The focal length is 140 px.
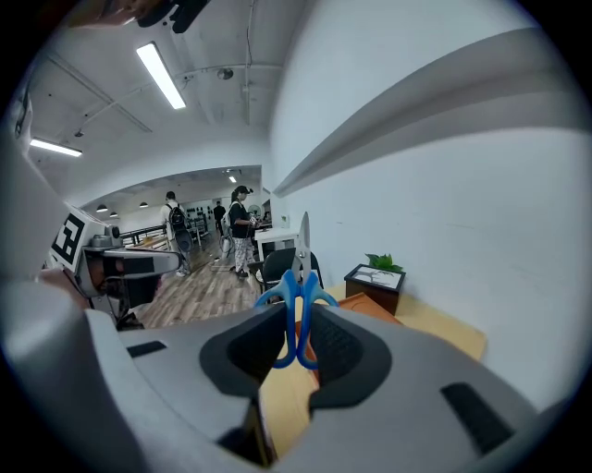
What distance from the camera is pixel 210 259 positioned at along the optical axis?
11.174 ft

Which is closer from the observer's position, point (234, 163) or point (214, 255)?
point (234, 163)

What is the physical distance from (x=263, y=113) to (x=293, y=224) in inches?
100.55

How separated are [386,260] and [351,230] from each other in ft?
1.084

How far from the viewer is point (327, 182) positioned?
3.417 feet

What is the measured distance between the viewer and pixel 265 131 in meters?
2.851

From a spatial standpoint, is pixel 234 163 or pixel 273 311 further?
pixel 234 163

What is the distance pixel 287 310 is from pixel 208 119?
392.5 centimetres

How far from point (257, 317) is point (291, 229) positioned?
2.237 metres

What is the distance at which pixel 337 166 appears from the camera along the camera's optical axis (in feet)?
2.915

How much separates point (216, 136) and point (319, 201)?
3095mm

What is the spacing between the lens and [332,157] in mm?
911

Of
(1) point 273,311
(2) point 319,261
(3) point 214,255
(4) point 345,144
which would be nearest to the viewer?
(1) point 273,311

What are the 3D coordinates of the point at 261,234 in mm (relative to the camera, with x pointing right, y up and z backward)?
(-614, 37, -2204)

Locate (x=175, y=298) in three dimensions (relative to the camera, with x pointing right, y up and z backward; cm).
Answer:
(-192.4, -96.9, -163.6)

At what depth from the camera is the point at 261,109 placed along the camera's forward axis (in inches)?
87.74

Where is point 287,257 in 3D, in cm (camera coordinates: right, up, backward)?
(-9.9, -17.0, -112.4)

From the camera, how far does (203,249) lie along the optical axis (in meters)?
4.228

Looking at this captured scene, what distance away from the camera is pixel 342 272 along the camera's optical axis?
103.2 centimetres

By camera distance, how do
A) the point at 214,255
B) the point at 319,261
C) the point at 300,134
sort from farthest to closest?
the point at 214,255 > the point at 319,261 > the point at 300,134

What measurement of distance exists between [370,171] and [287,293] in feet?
2.414

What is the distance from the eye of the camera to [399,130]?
41.4 cm

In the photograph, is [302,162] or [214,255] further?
[214,255]
